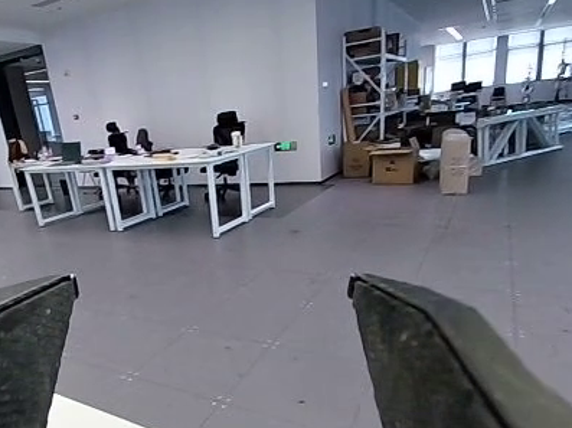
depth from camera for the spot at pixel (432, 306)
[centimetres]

7.5 cm from the camera.

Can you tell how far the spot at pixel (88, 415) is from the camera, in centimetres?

It's roughly 52.2 cm from the lens.

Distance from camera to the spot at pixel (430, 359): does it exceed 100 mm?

no

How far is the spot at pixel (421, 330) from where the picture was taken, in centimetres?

Roughly 7.3 cm.

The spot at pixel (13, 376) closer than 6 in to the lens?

yes

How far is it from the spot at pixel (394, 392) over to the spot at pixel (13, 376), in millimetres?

66 mm

